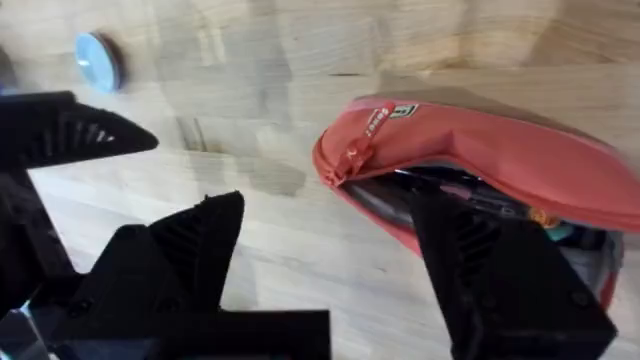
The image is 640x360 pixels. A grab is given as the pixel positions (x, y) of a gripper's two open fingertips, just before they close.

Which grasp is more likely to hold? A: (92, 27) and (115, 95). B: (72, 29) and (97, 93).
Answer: A

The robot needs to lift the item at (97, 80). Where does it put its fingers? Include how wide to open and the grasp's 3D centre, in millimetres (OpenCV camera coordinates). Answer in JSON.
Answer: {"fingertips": [[90, 27], [116, 95]], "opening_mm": 90, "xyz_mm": [-298, -151, 494]}

